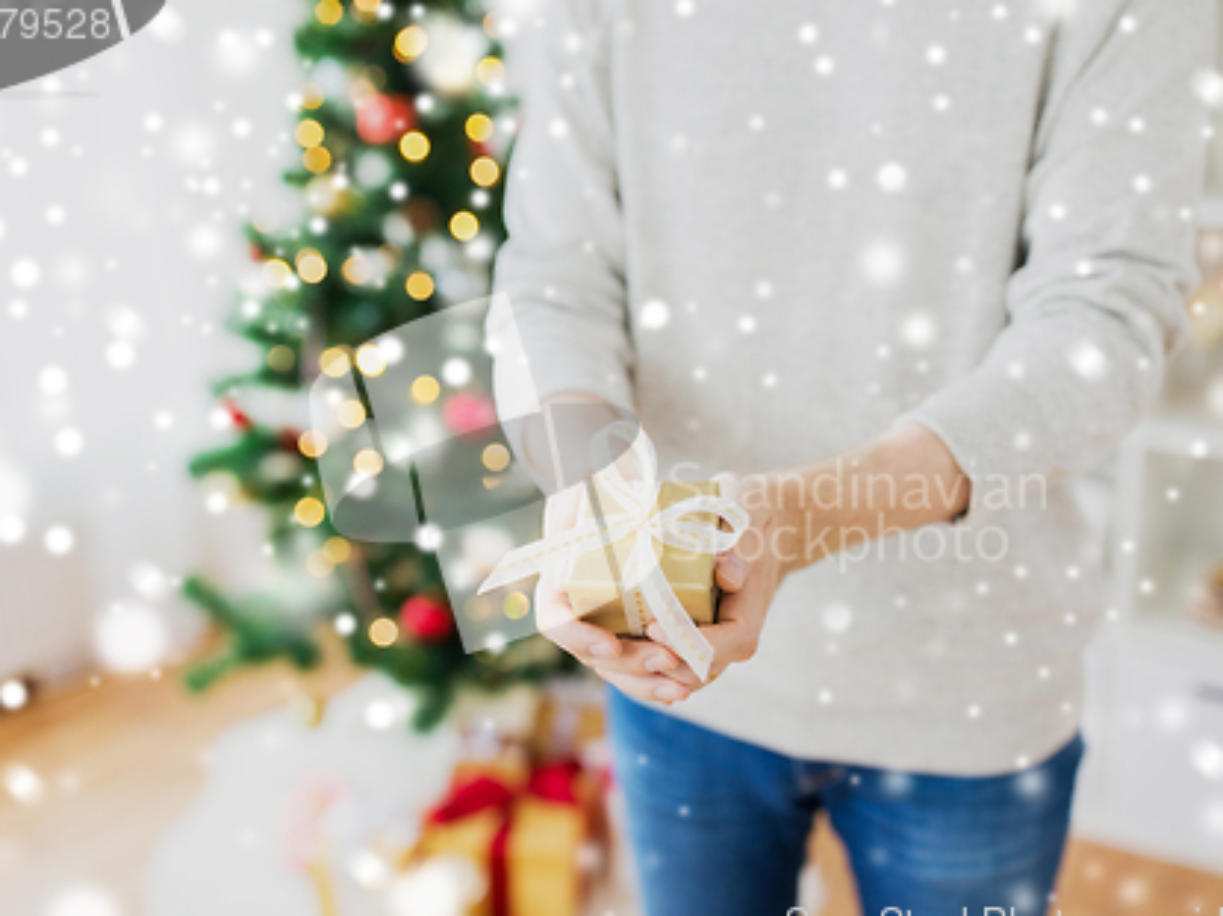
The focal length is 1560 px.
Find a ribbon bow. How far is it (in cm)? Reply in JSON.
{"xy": [643, 543], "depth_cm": 75.5}
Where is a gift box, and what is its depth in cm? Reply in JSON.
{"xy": [670, 558], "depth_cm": 75.5}
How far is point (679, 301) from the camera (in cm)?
102.2
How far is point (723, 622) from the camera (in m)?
0.768
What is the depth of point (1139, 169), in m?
0.877
